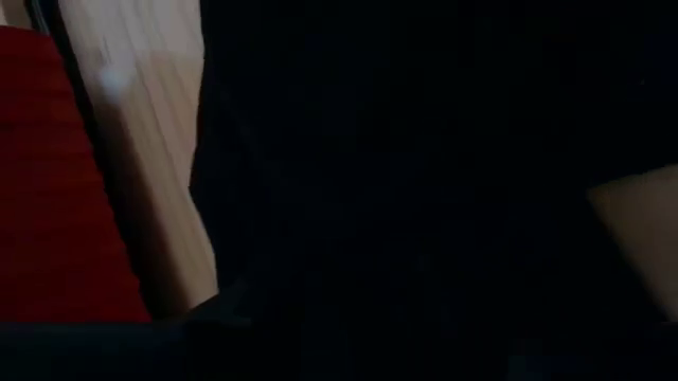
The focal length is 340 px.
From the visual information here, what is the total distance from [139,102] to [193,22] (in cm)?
11.5

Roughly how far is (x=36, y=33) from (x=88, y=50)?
60 mm

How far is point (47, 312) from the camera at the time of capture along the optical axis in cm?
24.1

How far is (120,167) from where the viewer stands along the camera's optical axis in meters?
0.37

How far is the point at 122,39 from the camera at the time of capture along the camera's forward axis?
12.92 inches

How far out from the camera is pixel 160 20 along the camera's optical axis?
0.28 m

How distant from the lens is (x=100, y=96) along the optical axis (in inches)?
14.92

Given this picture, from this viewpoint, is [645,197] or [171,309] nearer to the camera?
[645,197]

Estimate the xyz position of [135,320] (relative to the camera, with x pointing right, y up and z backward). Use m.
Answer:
(-0.168, -0.103, -0.277)

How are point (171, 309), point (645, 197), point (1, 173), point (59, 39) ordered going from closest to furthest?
point (645, 197) → point (1, 173) → point (171, 309) → point (59, 39)

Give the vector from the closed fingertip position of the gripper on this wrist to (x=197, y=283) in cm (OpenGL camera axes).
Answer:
(-13.8, -6.0, -19.3)

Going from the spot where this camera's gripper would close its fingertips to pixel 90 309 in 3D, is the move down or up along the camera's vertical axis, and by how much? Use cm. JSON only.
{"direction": "down", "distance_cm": 7.0}

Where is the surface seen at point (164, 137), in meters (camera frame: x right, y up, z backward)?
(-0.158, 0.051, -0.304)

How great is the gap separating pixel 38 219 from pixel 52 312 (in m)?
0.07

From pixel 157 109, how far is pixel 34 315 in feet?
0.60

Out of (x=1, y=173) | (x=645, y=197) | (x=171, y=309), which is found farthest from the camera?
(x=171, y=309)

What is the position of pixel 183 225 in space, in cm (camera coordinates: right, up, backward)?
(-14.0, -2.9, -30.4)

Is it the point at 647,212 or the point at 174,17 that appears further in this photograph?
the point at 174,17

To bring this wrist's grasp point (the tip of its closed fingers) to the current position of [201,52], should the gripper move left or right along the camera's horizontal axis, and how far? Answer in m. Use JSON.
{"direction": "left", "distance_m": 0.114}

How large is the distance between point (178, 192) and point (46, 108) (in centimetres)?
13.7

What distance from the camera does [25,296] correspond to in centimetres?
23.7

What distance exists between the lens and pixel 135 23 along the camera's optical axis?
0.31 meters

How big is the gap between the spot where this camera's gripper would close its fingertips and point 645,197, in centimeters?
9.2

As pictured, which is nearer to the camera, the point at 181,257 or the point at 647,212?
the point at 647,212

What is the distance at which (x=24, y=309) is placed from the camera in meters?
0.23

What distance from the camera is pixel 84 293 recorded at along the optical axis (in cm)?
26.0

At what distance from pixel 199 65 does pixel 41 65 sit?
17.7 centimetres
